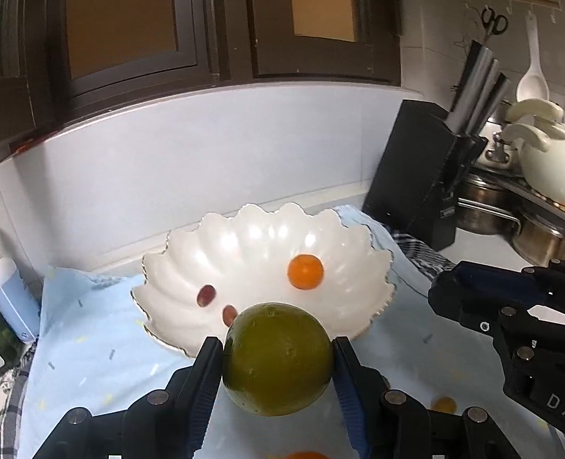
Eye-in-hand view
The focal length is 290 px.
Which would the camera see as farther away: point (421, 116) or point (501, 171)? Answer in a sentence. Of point (421, 116) and point (501, 171), the one with the larger depth is point (501, 171).
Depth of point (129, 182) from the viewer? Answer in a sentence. Looking through the camera, point (129, 182) is about 33.9 cm away.
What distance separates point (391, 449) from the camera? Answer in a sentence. The camera sees point (391, 449) at a depth of 5.4 cm.
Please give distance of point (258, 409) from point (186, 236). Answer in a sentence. The distance of point (258, 409) from point (186, 236) is about 31.3 cm.
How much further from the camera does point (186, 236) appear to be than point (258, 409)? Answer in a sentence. Compared with point (258, 409), point (186, 236) is farther from the lens by 28.3 cm.
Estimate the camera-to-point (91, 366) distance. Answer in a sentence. The depth of point (91, 366) is 24.4 cm.
